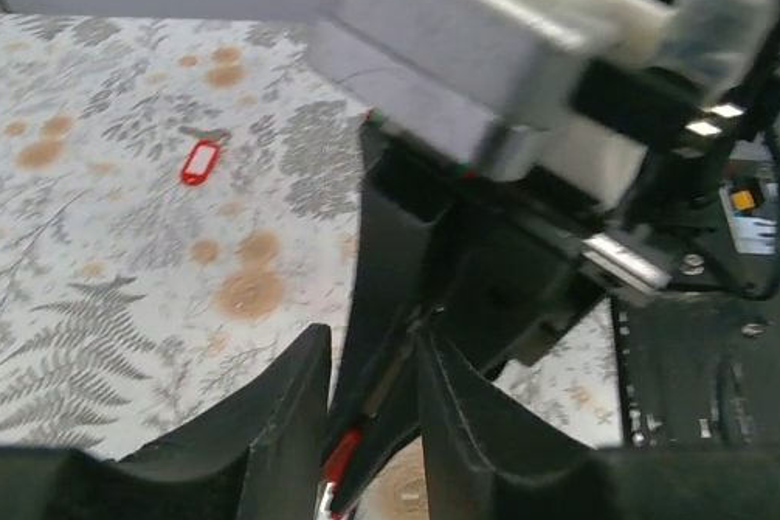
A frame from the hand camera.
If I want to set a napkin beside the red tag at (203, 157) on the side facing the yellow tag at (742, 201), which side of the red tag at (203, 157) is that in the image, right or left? Right.
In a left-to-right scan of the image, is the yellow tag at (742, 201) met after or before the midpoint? After.
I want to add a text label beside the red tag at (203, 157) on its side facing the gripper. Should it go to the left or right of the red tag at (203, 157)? Right.
